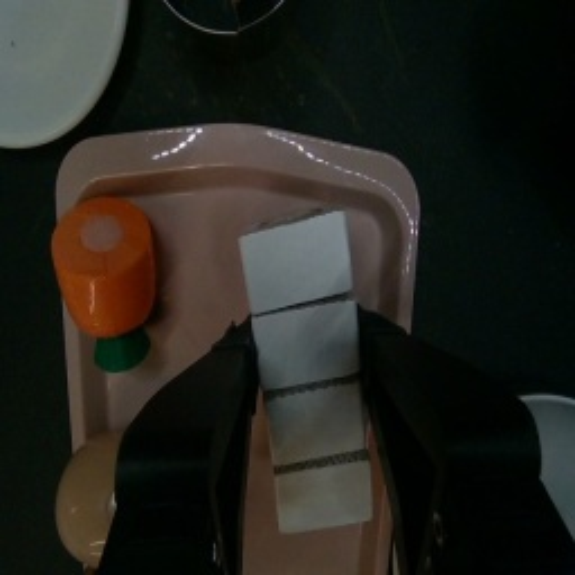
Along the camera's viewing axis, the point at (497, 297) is 6.0 inches out.
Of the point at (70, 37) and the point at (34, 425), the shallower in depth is the point at (70, 37).
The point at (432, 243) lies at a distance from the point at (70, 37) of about 6.1 inches.
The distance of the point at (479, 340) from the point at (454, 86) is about 3.2 inches.
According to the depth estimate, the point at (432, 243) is 5.9 inches from the camera.
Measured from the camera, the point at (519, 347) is 6.2 inches away.
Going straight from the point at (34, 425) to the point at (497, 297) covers 8.6 inches.
